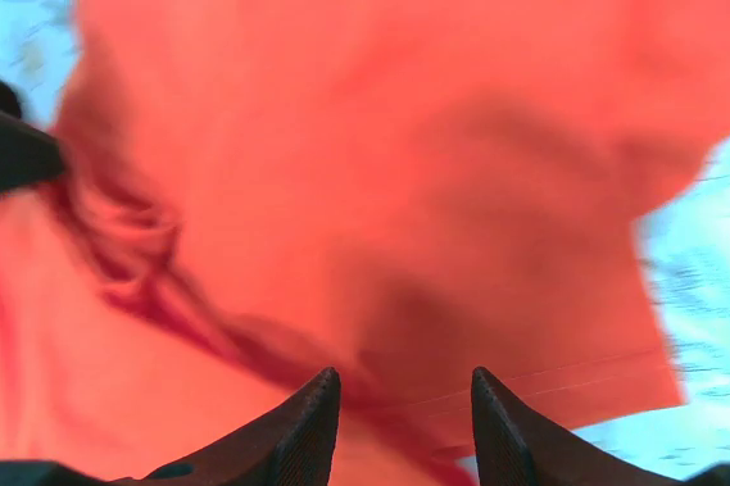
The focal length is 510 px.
Project the fingertip-to-orange cloth at [391, 191] vector onto the approach axis: how long is it? Round it. Reply in plain English.
Ignoring sideways offset, the orange cloth at [391, 191] is ahead of the fingertips along the approach axis by 6 cm.
If the jaws kept going straight ahead, would they pass within 4 cm of the orange cloth at [391, 191]? Reply YES or NO.
YES.
